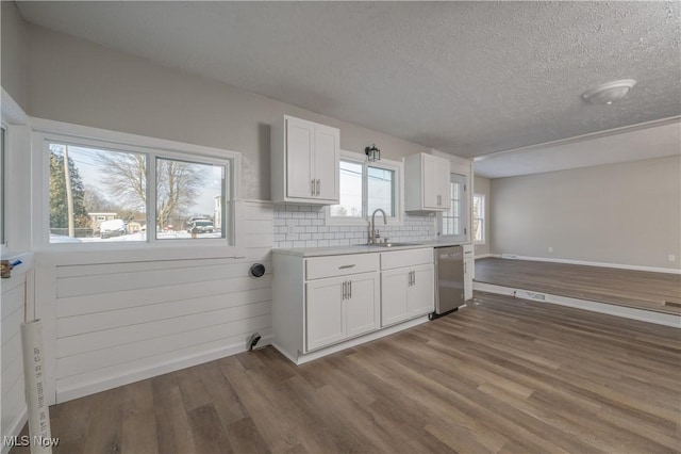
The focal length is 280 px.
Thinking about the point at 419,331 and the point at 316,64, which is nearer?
the point at 316,64

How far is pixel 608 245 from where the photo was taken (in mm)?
7184

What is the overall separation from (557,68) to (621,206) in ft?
23.2

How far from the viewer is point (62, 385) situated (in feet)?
6.26

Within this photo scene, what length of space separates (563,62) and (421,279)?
2460 millimetres

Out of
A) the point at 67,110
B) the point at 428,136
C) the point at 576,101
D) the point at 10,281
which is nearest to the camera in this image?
the point at 10,281

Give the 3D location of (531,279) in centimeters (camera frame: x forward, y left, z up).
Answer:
(550, -381, -105)

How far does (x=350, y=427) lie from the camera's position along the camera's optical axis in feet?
5.43

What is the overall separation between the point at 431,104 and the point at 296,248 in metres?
2.17

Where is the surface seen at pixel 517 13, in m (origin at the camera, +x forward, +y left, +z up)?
(1.76, -1.13, 1.36)

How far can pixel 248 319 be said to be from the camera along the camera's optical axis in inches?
107

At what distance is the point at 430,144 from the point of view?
14.7ft

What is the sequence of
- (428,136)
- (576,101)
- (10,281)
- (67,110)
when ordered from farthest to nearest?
(428,136), (576,101), (67,110), (10,281)

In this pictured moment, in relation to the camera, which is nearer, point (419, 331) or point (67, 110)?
point (67, 110)

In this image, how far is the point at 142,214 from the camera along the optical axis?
228 centimetres

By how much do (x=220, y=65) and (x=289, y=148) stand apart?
865mm

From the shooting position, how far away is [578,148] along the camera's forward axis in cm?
564

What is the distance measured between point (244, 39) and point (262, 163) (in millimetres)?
1078

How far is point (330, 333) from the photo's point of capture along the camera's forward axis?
254 cm

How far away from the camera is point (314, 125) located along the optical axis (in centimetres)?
280

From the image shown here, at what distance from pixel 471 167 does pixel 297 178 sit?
4.12 metres

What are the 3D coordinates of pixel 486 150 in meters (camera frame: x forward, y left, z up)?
(4.87, -2.58, 1.34)

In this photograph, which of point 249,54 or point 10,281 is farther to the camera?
point 249,54
